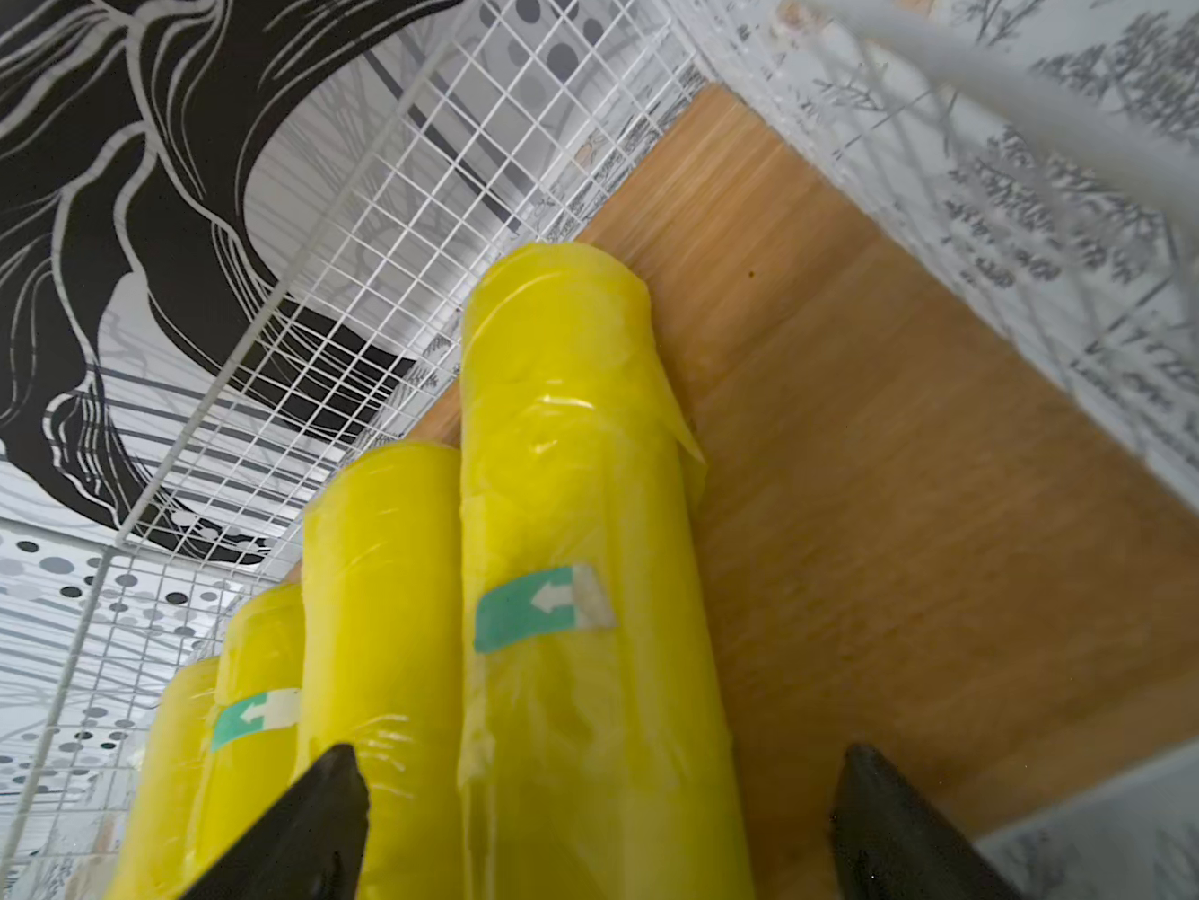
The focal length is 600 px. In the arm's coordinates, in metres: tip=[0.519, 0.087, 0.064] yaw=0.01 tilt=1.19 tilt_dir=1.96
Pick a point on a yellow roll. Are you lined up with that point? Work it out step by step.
Yellow roll: at (603, 827)
Where the gripper would land, going straight down: (602, 777)
Offset right in the image ~ 0.007 m
Offset up in the image ~ -0.006 m
Image right, in the arm's axes = (cos(yaw), sin(yaw)) = (cos(0.01), sin(0.01)) = (1.000, 0.010)
Image up, in the arm's axes = (-sin(yaw), cos(yaw)) = (-0.010, 1.000)
Move = offset right * image right + offset up * image up = 0.007 * (1.000, 0.010) + (-0.006) * (-0.010, 1.000) = (0.007, -0.006) m
Target = tip + move = (0.519, 0.087) + (0.007, -0.006) = (0.526, 0.081) m
Distance to move = sqrt(0.007**2 + (-0.006)**2) = 0.009 m
Lined up (within 0.02 m)? 0.009 < 0.02, so yes
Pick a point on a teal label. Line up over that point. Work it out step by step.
Teal label: at (555, 599)
Where the gripper would land, going straight down: (602, 777)
Offset right in the image ~ 0.000 m
Offset up in the image ~ 0.024 m
Image right, in the arm's axes = (cos(yaw), sin(yaw)) = (cos(0.01), sin(0.01)) = (1.000, 0.010)
Image up, in the arm's axes = (-sin(yaw), cos(yaw)) = (-0.010, 1.000)
Move = offset right * image right + offset up * image up = 0.000 * (1.000, 0.010) + 0.024 * (-0.010, 1.000) = (0.000, 0.024) m
Target = tip + move = (0.519, 0.087) + (0.000, 0.024) = (0.519, 0.111) m
Distance to move = sqrt(0.000**2 + 0.024**2) = 0.024 m
Already lined up (within 0.02 m)? 0.024 >= 0.02, so no
